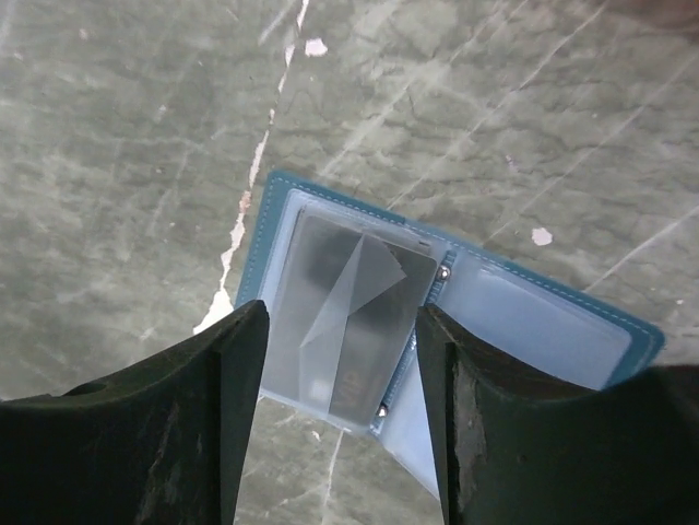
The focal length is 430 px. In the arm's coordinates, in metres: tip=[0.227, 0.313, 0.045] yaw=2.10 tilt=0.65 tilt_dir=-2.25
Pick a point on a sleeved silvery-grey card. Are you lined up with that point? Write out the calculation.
Sleeved silvery-grey card: pixel (350, 296)
Where the gripper would land if lowered vertically: (367, 283)
Error right in the image ≈ -0.007 m
Error up in the image ≈ -0.005 m
Image right, in the arm's axes = (cos(yaw), sin(yaw)) = (cos(2.10), sin(2.10)) = (-0.505, 0.863)
Image up, in the arm's axes = (-sin(yaw), cos(yaw)) = (-0.863, -0.505)
Move = error right * image right + error up * image up = -0.007 * (-0.505, 0.863) + (-0.005) * (-0.863, -0.505) = (0.008, -0.004) m
Goal = tip + move = (0.227, 0.313) + (0.008, -0.004) = (0.235, 0.309) m
Length of the move = sqrt(0.008^2 + (-0.004)^2) = 0.009 m
Lined up (within 0.02 m)? 0.009 < 0.02, so yes
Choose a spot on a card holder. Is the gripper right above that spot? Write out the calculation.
Card holder: pixel (535, 312)
Where the gripper would land if lowered vertically: (367, 283)
Error right in the image ≈ 0.066 m
Error up in the image ≈ -0.007 m
Image right, in the arm's axes = (cos(yaw), sin(yaw)) = (cos(2.10), sin(2.10)) = (-0.505, 0.863)
Image up, in the arm's axes = (-sin(yaw), cos(yaw)) = (-0.863, -0.505)
Move = error right * image right + error up * image up = 0.066 * (-0.505, 0.863) + (-0.007) * (-0.863, -0.505) = (-0.027, 0.060) m
Goal = tip + move = (0.227, 0.313) + (-0.027, 0.060) = (0.200, 0.373) m
Length of the move = sqrt((-0.027)^2 + 0.060^2) = 0.066 m
Lined up (within 0.02 m)? 0.066 >= 0.02, so no
